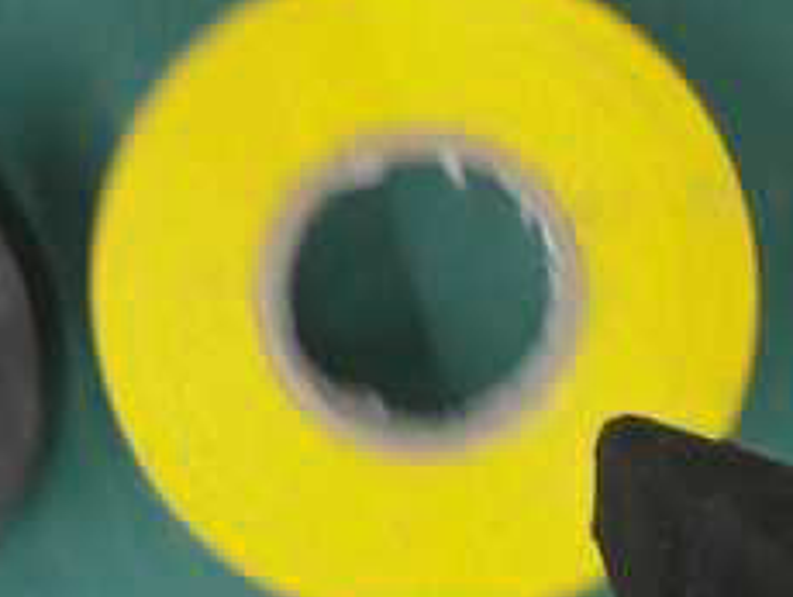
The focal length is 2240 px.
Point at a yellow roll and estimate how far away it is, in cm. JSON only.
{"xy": [370, 63], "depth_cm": 24.7}
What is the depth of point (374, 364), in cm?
26.9
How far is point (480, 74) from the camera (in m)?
0.25
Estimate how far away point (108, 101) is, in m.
0.27
